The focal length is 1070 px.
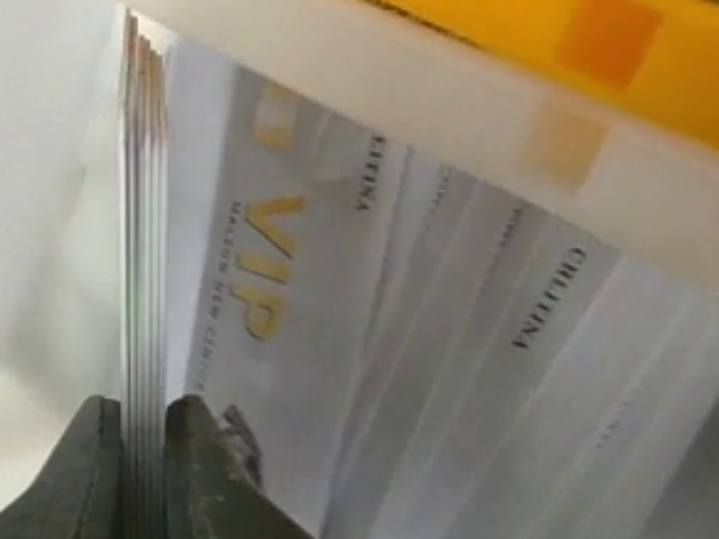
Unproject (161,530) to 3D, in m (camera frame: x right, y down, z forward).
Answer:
(-0.017, 0.023, 0.092)

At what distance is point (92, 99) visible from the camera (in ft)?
0.699

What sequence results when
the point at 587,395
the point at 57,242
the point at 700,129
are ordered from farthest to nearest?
the point at 57,242 → the point at 587,395 → the point at 700,129

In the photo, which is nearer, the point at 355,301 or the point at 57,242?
the point at 355,301

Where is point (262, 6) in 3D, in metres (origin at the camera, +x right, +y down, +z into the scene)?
(-0.010, -0.027, 0.110)

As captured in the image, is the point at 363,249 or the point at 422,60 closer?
the point at 422,60

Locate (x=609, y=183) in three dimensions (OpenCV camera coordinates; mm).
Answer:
(21, -7, 96)

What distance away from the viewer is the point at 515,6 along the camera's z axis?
0.319ft

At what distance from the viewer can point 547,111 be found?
98mm

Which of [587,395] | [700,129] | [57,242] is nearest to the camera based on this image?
[700,129]

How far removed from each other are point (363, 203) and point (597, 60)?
8.7 cm

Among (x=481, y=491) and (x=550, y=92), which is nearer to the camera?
(x=550, y=92)

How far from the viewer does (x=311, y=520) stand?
0.187 m

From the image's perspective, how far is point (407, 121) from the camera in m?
0.104

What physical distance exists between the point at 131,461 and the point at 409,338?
74 mm

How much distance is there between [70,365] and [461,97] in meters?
0.149

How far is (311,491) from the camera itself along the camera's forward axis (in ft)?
0.614

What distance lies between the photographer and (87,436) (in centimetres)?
11.9

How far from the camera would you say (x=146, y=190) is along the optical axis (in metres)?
0.138

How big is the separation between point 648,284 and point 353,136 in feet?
0.167

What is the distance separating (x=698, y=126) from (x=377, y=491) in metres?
0.106

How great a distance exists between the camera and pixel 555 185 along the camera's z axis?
0.324 ft

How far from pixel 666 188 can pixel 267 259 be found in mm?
104
